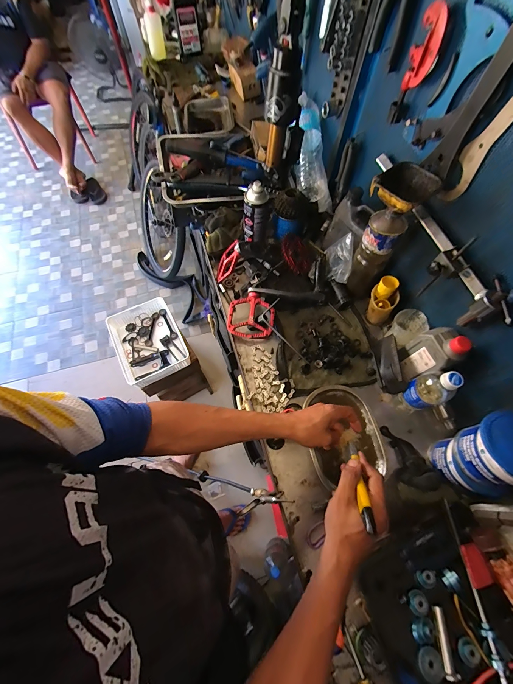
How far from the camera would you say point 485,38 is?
375mm

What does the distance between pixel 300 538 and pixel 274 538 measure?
0.831m

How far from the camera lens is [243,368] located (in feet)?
2.146

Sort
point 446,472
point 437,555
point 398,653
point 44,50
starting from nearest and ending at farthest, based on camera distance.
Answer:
point 398,653, point 437,555, point 446,472, point 44,50

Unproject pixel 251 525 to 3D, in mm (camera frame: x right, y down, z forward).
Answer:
(-25, 836, 1246)

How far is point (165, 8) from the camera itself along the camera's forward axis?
4.846ft

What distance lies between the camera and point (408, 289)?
601mm

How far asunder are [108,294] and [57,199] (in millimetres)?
1054

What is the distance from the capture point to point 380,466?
1.839 feet

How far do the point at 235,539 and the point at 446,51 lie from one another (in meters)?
1.596

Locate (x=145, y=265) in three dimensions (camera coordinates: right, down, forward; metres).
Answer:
(-0.765, -0.524, 1.876)

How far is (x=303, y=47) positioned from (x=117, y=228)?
5.614 feet

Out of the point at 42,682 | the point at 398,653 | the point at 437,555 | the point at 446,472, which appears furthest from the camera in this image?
the point at 446,472

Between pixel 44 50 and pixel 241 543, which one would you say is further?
pixel 44 50

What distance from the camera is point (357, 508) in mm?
380

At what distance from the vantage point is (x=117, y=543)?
258 mm

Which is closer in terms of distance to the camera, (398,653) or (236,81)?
(398,653)

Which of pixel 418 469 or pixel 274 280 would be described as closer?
pixel 418 469

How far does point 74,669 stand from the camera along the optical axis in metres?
0.166

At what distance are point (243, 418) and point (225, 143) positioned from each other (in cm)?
89.4

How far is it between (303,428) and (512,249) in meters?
0.428

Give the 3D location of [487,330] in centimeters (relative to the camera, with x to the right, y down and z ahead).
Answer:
(41.1, -2.1, 48.7)

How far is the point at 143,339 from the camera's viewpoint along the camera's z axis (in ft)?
3.838
